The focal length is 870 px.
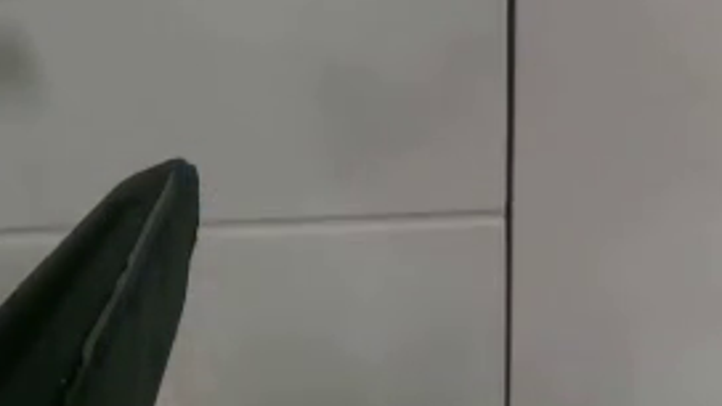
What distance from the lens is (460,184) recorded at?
31.7cm

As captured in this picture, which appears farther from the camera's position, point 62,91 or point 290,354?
point 290,354

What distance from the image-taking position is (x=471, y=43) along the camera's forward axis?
0.895ft

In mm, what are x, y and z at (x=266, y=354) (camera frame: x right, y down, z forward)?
(-40, 66, 388)

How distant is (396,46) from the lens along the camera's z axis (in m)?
0.274

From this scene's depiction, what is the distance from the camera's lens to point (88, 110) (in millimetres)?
291

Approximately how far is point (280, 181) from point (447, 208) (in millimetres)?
62

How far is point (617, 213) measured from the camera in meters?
0.329

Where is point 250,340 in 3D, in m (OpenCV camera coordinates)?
(-0.046, 0.059, 0.380)

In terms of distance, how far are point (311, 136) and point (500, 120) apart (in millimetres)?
64

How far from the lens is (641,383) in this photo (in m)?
0.400

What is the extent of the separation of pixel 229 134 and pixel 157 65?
0.034 m

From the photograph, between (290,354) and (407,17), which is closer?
(407,17)

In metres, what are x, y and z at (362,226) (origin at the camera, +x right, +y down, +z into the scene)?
(0.002, 0.009, 0.332)

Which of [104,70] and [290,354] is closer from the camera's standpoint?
[104,70]

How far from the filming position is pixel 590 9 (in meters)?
0.263

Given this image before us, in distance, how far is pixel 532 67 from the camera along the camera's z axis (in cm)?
27.9

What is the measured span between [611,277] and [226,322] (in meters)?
0.162

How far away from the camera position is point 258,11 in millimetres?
265

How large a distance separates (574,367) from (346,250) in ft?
0.425

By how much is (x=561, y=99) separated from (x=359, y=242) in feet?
0.321
